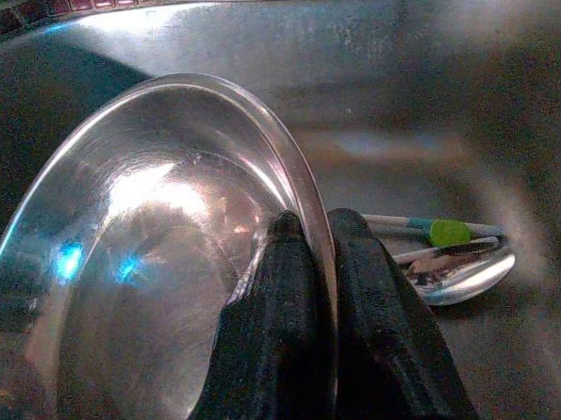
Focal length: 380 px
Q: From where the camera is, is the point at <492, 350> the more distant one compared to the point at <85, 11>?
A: No.
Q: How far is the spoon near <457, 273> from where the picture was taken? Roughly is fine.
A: 25 centimetres.
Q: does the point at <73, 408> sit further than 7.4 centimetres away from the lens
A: Yes.
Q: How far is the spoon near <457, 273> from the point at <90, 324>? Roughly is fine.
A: 22 centimetres.
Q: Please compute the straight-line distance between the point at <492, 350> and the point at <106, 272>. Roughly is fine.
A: 22 centimetres.
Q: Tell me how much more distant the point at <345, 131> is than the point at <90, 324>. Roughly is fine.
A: 15 centimetres.
